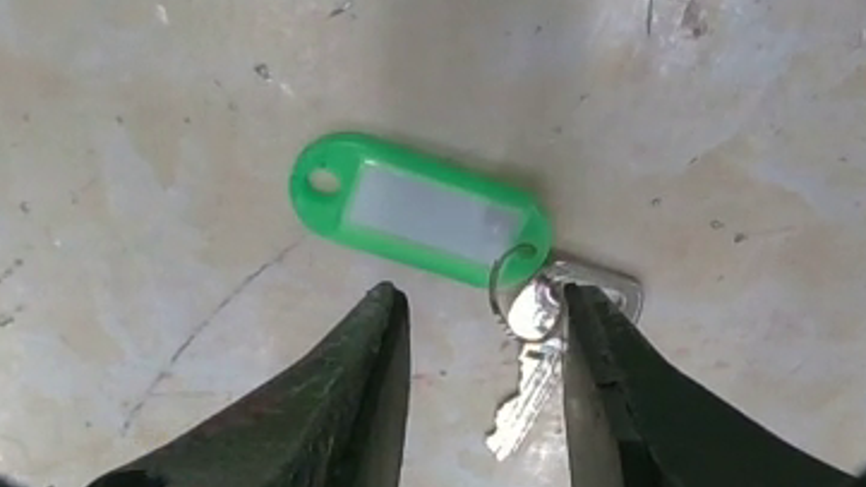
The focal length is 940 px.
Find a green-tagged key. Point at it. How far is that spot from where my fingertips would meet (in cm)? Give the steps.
Where the fingertips would meet: pixel (489, 299), depth ≈ 14.9 cm
Green-tagged key: pixel (377, 197), depth ≈ 17.1 cm
Ahead = object depth - fingertip depth = 17.1 - 14.9 = 2.2 cm
Right of the fingertips ≈ -2.1 cm
Down from the fingertips ≈ -1.5 cm
Total distance = sqrt(ahead^2 + right^2 + down^2) = sqrt(2.2^2 + (-2.1)^2 + (-1.5)^2) = 3.4 cm
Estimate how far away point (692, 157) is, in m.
0.168
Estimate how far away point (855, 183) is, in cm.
17.2
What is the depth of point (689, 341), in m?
0.189
